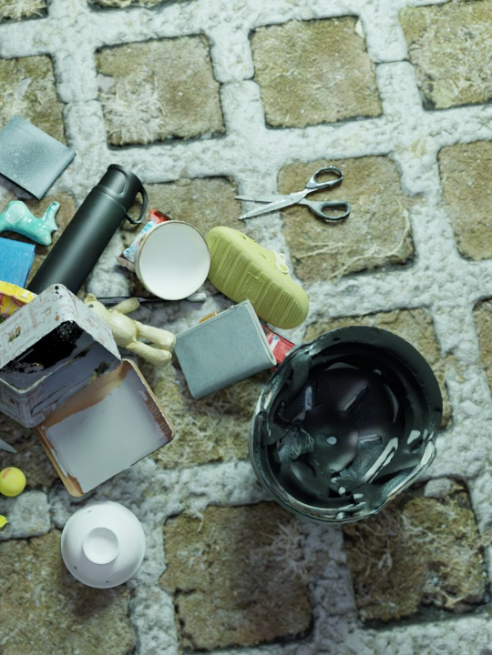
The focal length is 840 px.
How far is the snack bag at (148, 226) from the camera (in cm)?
125.2
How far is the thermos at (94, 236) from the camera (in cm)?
123.3
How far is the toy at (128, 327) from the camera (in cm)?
120.1
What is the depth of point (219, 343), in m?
1.171
